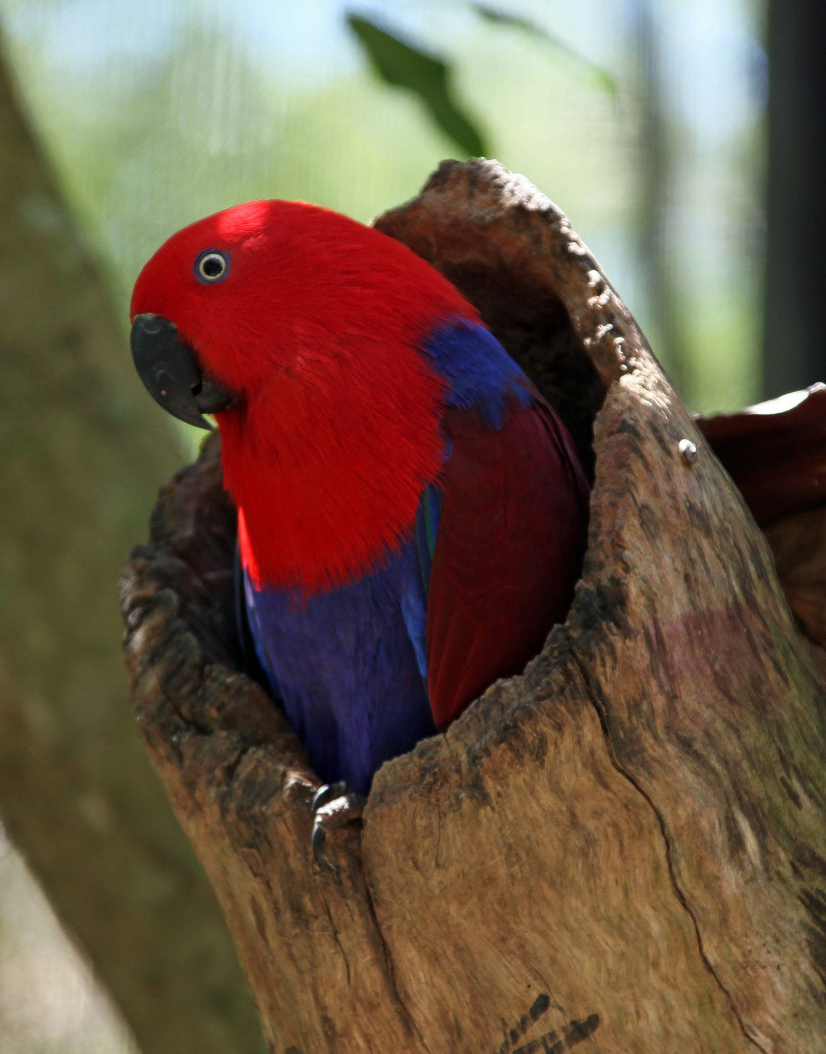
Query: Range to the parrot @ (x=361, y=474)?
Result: Around 43.2 cm.
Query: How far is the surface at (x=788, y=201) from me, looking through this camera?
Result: Around 48.1 cm.
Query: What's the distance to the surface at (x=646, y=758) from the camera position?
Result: Around 36.0 cm.
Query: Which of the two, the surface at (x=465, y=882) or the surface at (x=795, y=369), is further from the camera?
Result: The surface at (x=795, y=369).
